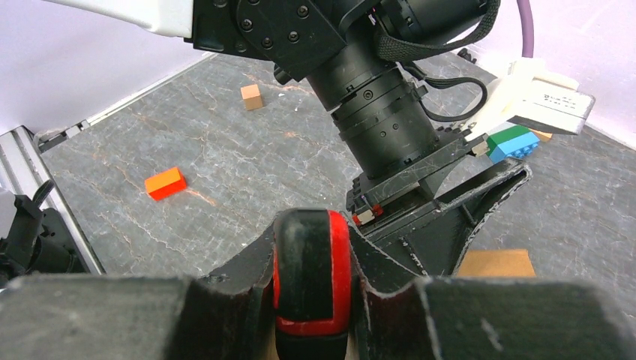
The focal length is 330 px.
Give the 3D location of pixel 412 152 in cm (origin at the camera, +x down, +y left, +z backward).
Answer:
(-1.8, -6.0, -20.2)

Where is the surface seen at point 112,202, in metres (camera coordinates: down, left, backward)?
(0.033, 0.311, -0.489)

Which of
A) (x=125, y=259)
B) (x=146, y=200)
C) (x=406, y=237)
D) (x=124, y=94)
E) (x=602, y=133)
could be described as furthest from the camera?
(x=124, y=94)

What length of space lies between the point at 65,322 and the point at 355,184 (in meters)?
0.223

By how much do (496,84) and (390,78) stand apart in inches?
3.00

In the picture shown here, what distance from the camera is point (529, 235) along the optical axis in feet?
1.441

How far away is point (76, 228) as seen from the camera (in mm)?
470

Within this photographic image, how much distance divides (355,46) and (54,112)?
660 millimetres

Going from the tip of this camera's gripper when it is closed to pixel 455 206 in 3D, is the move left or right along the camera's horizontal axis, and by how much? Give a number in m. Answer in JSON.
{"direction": "right", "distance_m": 0.078}

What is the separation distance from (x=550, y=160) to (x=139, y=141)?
669 millimetres

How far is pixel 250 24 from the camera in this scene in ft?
0.513

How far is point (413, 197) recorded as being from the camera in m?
0.201

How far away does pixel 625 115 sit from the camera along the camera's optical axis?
0.517 meters

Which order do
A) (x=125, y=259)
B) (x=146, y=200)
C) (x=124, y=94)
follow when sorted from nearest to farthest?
(x=125, y=259), (x=146, y=200), (x=124, y=94)

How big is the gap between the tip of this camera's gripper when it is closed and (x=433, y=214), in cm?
7.2

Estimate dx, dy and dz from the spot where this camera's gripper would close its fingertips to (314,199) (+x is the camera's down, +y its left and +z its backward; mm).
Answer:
(10, 1, -331)

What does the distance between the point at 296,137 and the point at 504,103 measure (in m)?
0.380

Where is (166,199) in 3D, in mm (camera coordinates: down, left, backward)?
(27, 227, -490)

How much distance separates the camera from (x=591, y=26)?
48.2 centimetres

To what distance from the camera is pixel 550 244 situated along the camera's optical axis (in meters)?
0.432

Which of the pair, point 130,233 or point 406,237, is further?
point 130,233

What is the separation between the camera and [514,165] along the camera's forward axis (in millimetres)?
171

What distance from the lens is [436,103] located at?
0.572 m

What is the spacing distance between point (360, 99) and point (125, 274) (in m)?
0.405

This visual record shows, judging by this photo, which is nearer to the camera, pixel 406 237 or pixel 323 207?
pixel 406 237

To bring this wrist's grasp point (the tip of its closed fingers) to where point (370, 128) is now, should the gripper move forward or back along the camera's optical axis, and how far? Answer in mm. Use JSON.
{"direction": "forward", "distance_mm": 54}

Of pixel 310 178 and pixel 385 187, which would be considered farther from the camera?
pixel 310 178
